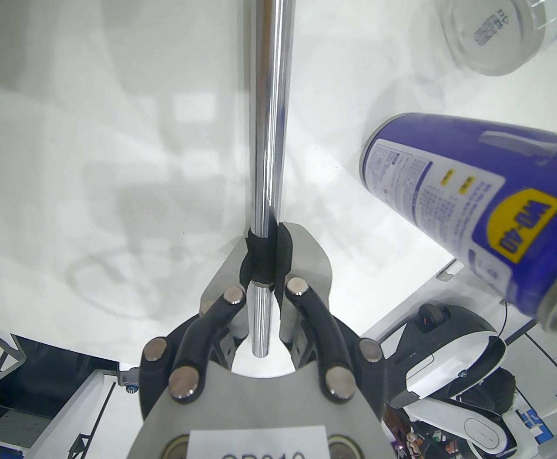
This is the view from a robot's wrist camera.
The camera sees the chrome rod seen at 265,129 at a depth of 0.09 m.
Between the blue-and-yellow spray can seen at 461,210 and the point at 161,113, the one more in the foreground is the blue-and-yellow spray can seen at 461,210.
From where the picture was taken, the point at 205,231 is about 0.13 m away.
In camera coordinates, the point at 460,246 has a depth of 0.06 m.
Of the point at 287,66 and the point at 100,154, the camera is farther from the point at 100,154.
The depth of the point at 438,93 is 0.09 m.
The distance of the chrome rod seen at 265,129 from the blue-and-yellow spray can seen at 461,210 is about 0.07 m.
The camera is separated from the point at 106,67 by 0.08 m.
